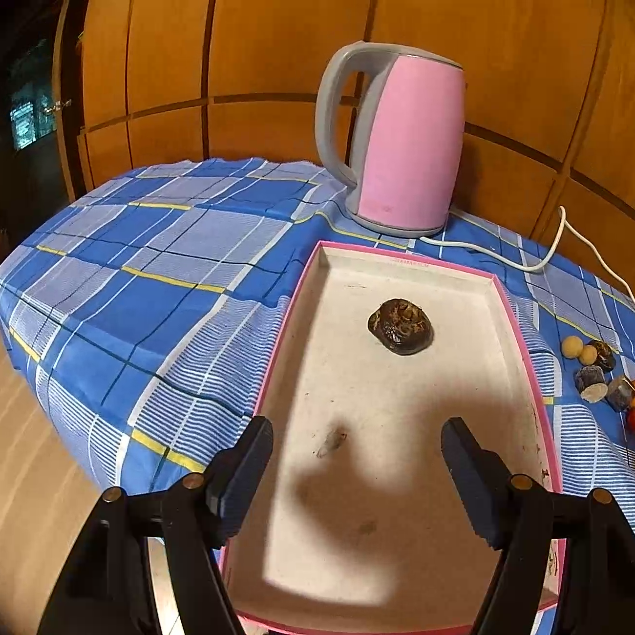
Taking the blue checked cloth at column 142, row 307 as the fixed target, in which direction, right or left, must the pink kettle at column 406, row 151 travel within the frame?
Left.
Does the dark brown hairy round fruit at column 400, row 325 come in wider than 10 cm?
Nope.
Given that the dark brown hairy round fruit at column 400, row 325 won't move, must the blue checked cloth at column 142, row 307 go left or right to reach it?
Right.
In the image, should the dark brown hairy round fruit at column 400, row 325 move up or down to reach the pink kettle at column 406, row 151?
Up.
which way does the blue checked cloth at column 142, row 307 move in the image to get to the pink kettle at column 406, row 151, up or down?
Up.
